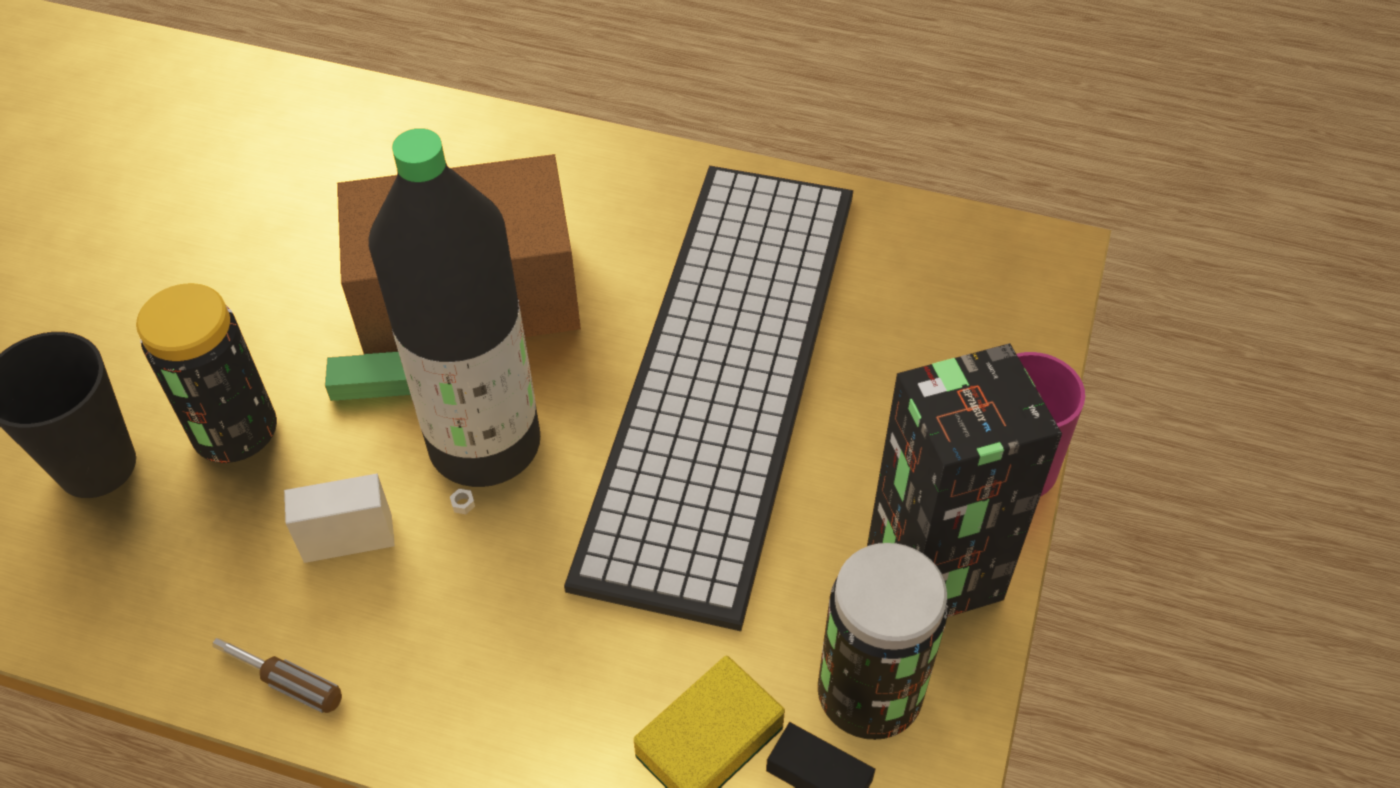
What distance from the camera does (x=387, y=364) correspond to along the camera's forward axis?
111.9cm

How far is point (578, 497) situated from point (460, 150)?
39.3 cm

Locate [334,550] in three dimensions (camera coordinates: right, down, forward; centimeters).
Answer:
(-26.6, 11.4, 103.1)

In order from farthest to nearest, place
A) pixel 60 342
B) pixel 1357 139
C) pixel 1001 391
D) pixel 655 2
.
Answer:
pixel 655 2 > pixel 1357 139 > pixel 60 342 > pixel 1001 391

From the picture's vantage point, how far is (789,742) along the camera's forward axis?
3.049 ft

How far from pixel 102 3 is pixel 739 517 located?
6.958 ft

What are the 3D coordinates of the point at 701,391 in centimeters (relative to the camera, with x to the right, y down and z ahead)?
(0.1, -0.2, 110.5)

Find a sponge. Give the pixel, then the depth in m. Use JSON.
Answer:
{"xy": [710, 729], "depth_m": 0.925}

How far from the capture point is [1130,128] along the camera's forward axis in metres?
2.416

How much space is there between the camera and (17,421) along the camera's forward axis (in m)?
1.032

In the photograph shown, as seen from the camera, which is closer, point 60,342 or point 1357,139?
point 60,342

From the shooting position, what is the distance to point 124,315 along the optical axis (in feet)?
3.860

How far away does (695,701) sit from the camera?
0.937 m

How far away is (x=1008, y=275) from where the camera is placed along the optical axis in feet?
3.923

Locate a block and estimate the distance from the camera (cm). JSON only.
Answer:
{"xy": [815, 762], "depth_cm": 92.1}

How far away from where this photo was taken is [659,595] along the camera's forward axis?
3.290 ft

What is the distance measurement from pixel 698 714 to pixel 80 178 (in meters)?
0.765

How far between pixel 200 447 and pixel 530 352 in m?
0.263

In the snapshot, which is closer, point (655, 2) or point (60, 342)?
point (60, 342)
